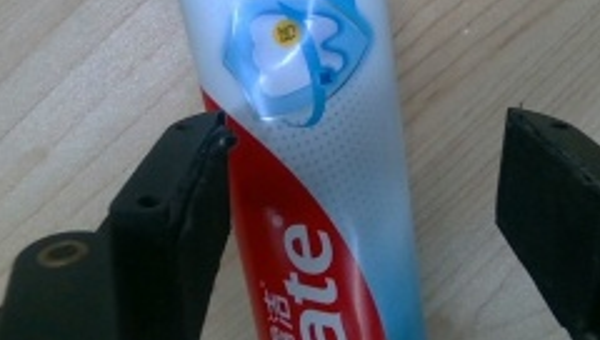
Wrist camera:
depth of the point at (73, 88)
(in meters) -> 0.140 meters.
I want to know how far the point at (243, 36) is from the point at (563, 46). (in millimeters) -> 81 millimeters.
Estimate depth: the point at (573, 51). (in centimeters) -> 13.3 centimeters.
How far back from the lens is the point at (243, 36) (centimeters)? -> 11.1 centimeters.
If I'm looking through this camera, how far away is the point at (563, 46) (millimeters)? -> 133 millimeters.
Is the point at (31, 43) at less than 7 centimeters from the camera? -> No.
